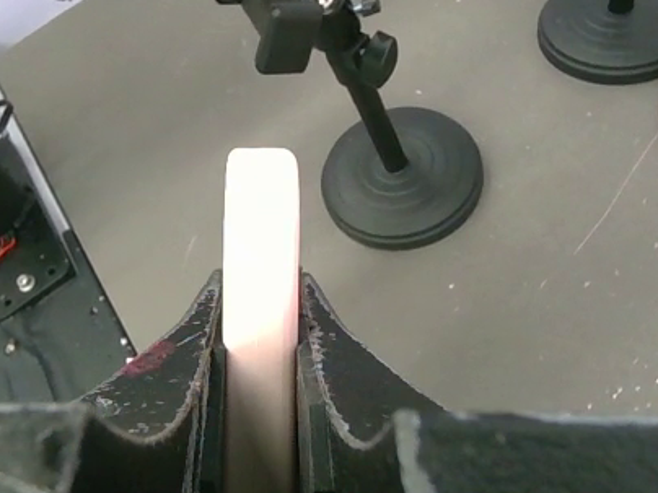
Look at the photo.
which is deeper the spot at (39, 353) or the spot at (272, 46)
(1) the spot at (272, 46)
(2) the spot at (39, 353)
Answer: 2
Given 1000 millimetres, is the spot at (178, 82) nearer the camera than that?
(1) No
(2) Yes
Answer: 2
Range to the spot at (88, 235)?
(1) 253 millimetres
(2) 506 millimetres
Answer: 2
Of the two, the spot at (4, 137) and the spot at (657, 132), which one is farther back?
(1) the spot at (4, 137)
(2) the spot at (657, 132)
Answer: 1
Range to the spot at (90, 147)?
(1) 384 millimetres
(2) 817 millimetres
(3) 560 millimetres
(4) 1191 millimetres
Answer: 3
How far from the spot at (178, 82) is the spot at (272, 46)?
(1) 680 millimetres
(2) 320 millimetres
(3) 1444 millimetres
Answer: 2
